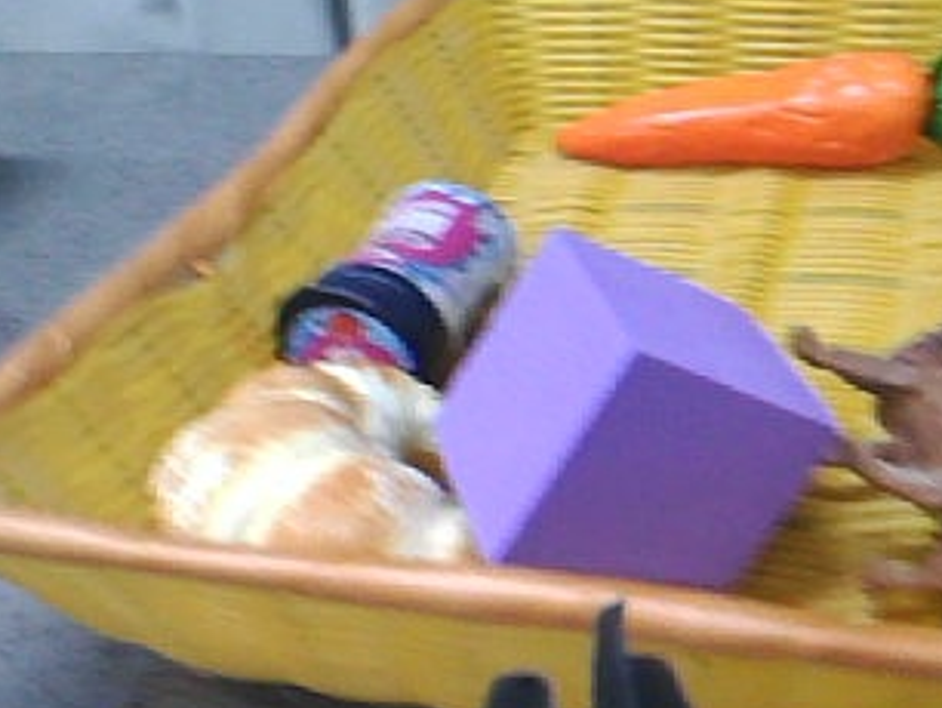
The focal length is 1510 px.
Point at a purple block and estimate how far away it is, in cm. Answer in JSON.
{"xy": [632, 429], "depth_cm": 31.3}
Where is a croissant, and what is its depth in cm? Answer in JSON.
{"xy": [303, 460], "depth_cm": 33.7}
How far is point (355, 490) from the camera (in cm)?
33.1
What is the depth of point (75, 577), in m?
0.307
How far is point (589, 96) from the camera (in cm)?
60.6
